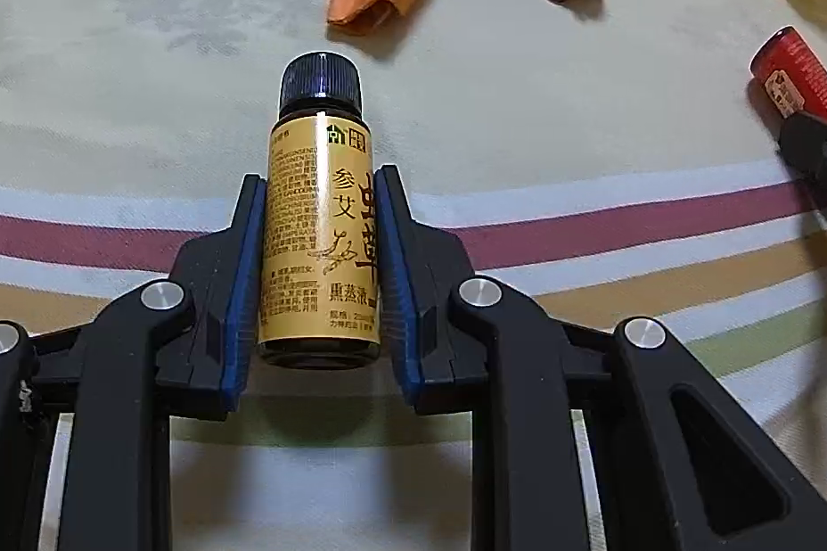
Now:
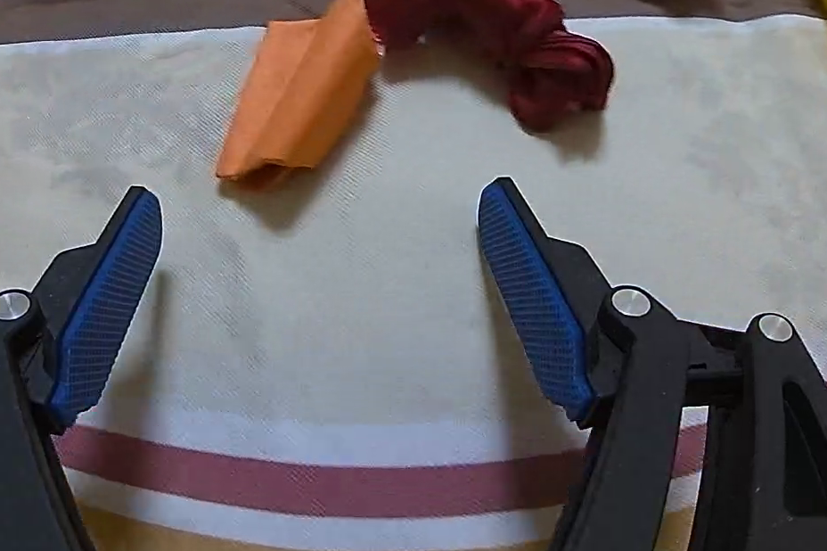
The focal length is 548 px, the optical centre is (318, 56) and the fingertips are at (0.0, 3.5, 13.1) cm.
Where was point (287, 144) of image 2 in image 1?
out of view
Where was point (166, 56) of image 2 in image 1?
out of view
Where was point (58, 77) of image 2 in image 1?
out of view
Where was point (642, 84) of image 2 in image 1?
out of view
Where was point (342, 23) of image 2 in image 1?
out of view
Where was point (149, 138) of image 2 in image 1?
[255, 8]
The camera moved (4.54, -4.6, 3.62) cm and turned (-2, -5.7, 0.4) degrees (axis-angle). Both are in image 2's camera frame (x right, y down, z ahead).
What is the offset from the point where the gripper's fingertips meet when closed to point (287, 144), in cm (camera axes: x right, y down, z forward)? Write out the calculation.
Match in image 1: out of view, so can't triangulate
Depth ≈ 12.3 cm
Right of the camera = (x − centre x) × depth ÷ focal length = (287 − 318) × 12.3 ÷ 548 = -0.7 cm
Down from the camera = (y − centre y) × depth ÷ focal length = (144 − 56) × 12.3 ÷ 548 = 2.0 cm
Offset = (right, down, depth) − fingertips = (-0.7, 2.0, 12.3) − (0.0, 3.5, 13.1) = (-0.7, -1.5, -0.8) cm
Is that point where the fingertips would close? maybe
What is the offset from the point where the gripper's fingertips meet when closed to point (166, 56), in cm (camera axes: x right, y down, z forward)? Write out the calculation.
Match in image 1: out of view, so can't triangulate
Depth ≈ 16.8 cm
Right of the camera = (x − centre x) × depth ÷ focal length = (166 − 318) × 16.8 ÷ 548 = -4.7 cm
Down from the camera = (y − centre y) × depth ÷ focal length = (56 − 56) × 16.8 ÷ 548 = 0.0 cm
Offset = (right, down, depth) − fingertips = (-4.7, 0.0, 16.8) − (0.0, 3.5, 13.1) = (-4.7, -3.5, 3.7) cm
Is that point where the fingertips would close? no
